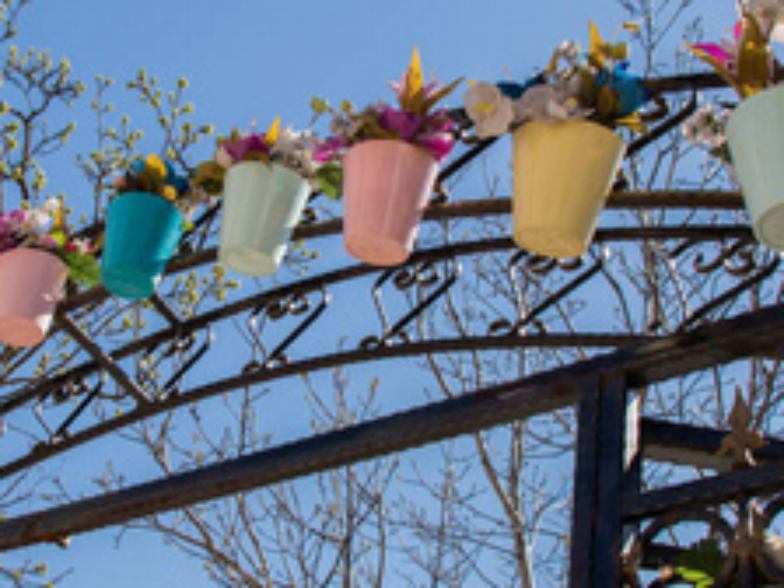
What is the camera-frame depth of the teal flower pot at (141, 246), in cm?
236.5
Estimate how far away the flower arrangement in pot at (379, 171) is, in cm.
206.1
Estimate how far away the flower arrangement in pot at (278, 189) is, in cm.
225.2
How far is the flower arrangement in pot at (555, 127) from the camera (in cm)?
188.7
